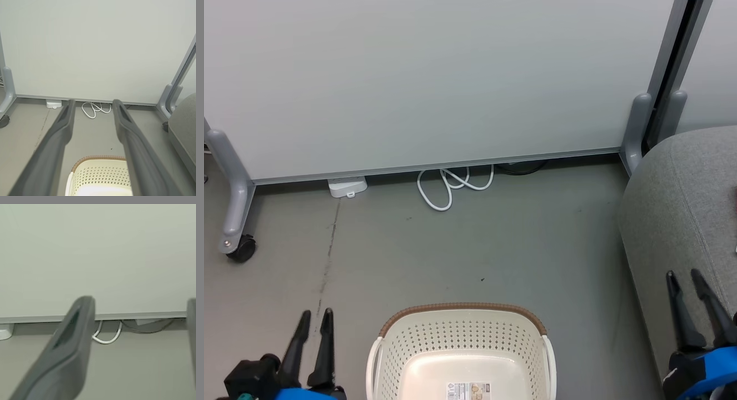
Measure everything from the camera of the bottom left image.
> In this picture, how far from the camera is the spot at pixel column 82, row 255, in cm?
77.1 centimeters
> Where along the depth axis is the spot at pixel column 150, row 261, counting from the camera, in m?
0.750 meters
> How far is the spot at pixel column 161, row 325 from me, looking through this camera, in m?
0.890 meters
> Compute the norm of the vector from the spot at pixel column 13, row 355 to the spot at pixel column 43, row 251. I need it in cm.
31.0 centimeters
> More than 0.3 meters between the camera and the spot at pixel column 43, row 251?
yes
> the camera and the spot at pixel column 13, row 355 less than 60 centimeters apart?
no
